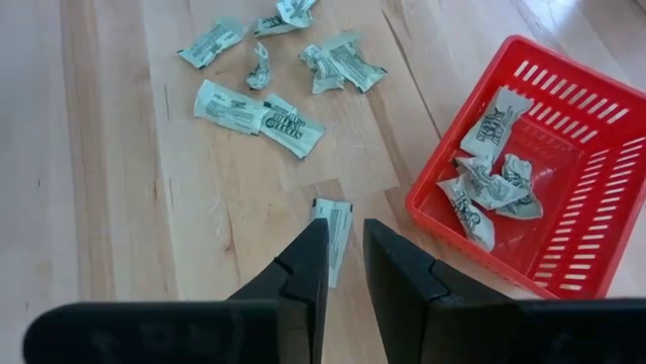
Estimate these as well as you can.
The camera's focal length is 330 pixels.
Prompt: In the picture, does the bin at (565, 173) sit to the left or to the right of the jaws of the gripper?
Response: Right

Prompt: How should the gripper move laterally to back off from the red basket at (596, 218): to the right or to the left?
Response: Left

